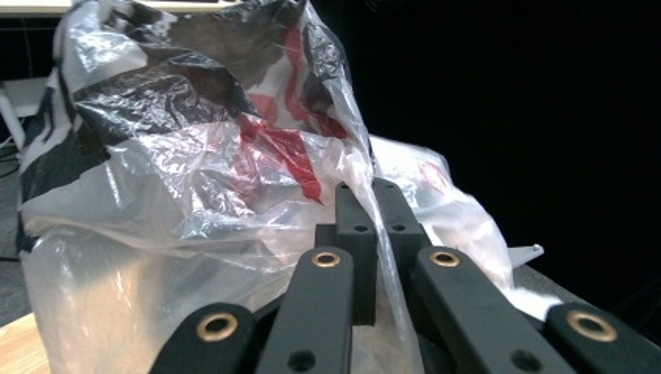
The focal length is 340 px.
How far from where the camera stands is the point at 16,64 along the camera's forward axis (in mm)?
1390

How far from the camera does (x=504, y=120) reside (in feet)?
3.266

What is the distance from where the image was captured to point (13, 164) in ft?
4.856

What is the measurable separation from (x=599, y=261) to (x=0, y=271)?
180.4 cm

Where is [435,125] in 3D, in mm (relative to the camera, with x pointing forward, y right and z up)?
(1175, 364, 215)

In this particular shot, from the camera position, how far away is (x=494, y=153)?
41.09 inches

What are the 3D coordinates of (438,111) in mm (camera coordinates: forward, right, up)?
(1150, 368, 259)

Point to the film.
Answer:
(236, 164)

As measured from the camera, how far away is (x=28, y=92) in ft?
4.604

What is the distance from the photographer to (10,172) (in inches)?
56.61

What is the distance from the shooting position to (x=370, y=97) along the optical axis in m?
1.375

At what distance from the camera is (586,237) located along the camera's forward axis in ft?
3.054
